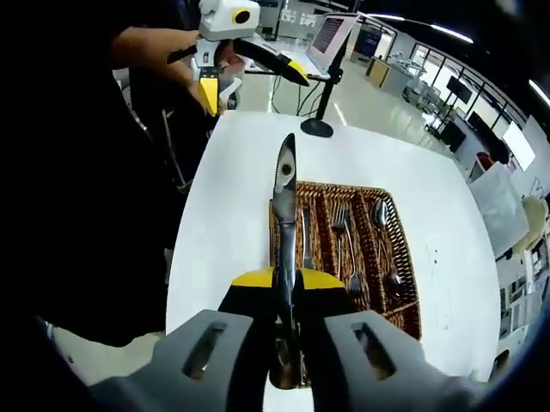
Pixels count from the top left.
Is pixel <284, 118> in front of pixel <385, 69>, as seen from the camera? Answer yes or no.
yes
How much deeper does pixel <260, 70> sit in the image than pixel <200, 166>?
2.7 inches
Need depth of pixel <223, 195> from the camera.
13.9 inches
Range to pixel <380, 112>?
110.9 inches
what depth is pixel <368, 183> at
17.5 inches
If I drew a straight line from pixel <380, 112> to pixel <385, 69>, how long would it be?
74.4 inches
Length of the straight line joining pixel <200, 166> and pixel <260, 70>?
13.2 inches
